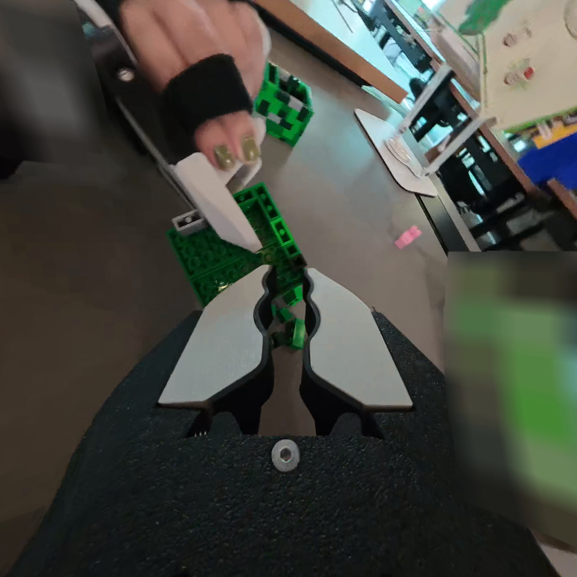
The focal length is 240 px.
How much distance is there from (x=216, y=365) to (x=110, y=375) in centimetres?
10.0

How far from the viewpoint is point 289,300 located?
20.8 centimetres

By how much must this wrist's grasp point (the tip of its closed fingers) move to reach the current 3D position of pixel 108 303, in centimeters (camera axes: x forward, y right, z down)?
(0.3, -10.9, 1.9)

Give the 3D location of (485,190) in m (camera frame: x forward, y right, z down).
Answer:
(1.903, 1.551, -0.774)

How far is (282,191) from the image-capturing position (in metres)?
0.278

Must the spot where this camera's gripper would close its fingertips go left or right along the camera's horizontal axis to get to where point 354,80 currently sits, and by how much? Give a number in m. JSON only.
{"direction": "right", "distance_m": 0.171}

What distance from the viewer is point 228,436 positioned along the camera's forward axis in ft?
0.179

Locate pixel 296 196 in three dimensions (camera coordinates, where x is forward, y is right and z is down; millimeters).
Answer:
(287, 10, -108)

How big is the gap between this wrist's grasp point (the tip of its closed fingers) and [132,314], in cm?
10.1

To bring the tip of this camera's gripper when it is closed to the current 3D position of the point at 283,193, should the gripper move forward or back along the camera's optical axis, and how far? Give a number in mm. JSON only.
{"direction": "forward", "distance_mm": 134}

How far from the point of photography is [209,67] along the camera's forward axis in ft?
0.361

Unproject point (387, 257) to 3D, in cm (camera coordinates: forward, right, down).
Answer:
(32.9, 13.4, -4.2)

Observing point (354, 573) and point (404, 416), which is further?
point (404, 416)

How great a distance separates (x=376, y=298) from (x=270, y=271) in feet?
0.638

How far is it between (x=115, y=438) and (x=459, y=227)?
65.4cm

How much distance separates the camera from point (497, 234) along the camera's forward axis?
1.999m

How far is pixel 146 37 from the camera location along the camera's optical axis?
112 mm

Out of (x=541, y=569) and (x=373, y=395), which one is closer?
(x=541, y=569)

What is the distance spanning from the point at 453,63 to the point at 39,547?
67.1cm

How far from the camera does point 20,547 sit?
9.6 centimetres

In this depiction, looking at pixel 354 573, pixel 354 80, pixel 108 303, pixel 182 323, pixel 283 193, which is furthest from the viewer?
pixel 354 80

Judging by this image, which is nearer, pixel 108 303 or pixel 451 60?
pixel 108 303

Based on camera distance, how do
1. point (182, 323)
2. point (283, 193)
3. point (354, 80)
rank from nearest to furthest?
point (182, 323)
point (283, 193)
point (354, 80)

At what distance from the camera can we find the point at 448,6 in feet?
1.430

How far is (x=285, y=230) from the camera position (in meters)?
0.143

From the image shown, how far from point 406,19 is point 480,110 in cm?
259.6

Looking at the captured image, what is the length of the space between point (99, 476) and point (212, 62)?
153 mm
